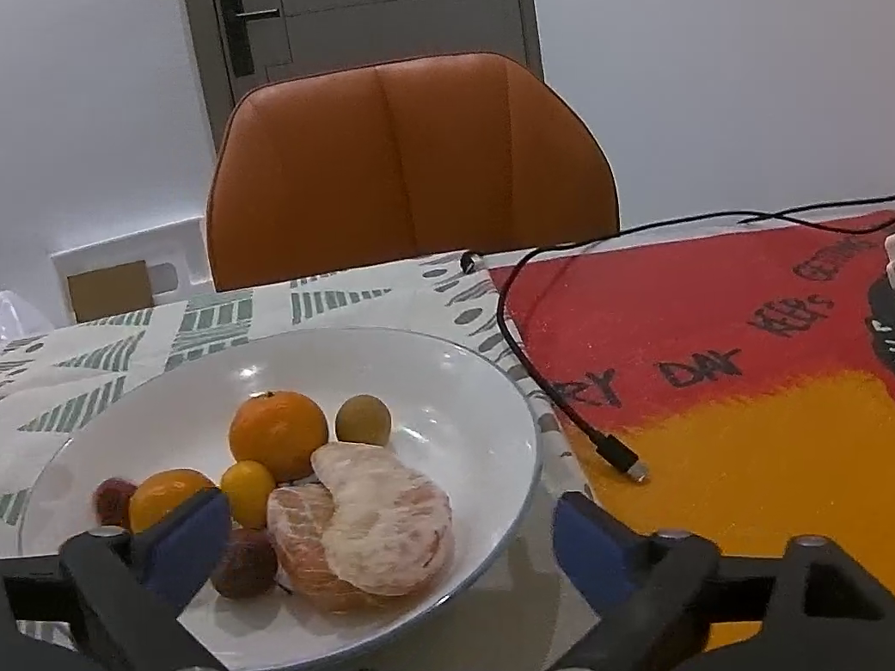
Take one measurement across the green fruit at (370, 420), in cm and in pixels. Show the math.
Actual size: about 2.5 cm
Opposite edges: (335, 415), (391, 423)
Size in pixels = sqrt((391 - 335)^2 + (423 - 415)^2) = 57 px
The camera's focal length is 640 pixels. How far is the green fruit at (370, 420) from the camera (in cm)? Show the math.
Distance = focal length * actual size / size in pixels = 640 * 2.5 / 57 = 28.1 cm
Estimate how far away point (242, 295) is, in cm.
50.0
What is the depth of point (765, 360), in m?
0.315
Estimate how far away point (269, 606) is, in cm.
21.1
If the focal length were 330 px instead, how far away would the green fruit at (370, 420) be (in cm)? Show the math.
Distance = focal length * actual size / size in pixels = 330 * 2.5 / 57 = 14.5 cm
